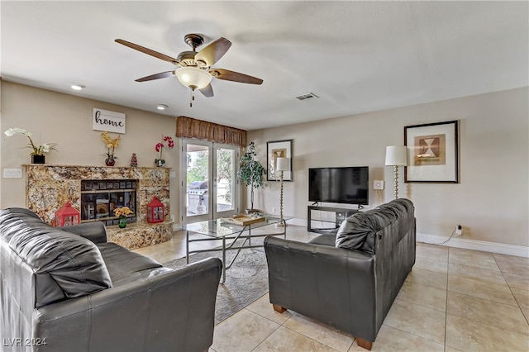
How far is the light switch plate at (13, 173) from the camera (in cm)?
318.1
